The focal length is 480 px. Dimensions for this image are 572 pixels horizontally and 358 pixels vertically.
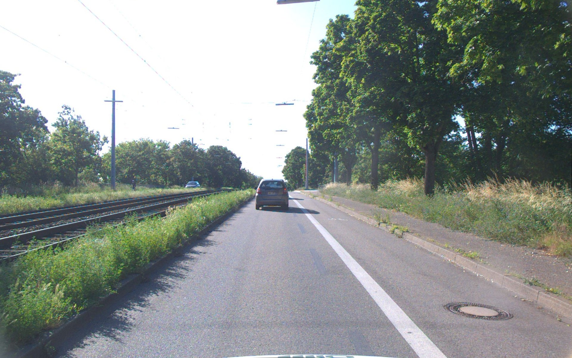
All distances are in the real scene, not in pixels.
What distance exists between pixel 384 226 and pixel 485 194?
340 cm

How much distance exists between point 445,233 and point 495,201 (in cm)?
185

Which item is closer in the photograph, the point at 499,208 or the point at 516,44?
the point at 516,44

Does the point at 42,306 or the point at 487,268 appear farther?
the point at 487,268

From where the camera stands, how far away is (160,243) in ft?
27.4

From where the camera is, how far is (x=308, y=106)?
150ft

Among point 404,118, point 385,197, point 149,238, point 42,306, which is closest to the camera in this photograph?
point 42,306

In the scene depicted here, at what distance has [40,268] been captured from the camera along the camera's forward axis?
5.42 m

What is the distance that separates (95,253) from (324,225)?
9745mm

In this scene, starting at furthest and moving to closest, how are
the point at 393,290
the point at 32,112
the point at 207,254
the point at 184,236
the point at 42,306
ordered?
the point at 32,112 → the point at 184,236 → the point at 207,254 → the point at 393,290 → the point at 42,306

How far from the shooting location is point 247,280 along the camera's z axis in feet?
23.6

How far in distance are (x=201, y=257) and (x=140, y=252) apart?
202cm

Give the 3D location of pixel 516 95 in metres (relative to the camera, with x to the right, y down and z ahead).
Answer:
(8.36, -2.86, 17.80)

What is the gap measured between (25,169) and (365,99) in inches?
1611

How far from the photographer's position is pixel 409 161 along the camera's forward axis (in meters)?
45.5

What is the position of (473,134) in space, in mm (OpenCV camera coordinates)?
(10000, -2151, 26311)

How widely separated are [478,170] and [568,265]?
1879 cm

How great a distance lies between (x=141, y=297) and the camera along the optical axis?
6.13m

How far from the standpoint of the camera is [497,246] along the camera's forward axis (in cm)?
1001

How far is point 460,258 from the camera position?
9.35 m

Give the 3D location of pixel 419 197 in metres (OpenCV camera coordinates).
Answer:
(5.72, 0.90, 21.43)

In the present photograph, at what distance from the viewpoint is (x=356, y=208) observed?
23144mm

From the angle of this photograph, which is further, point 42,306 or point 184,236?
point 184,236
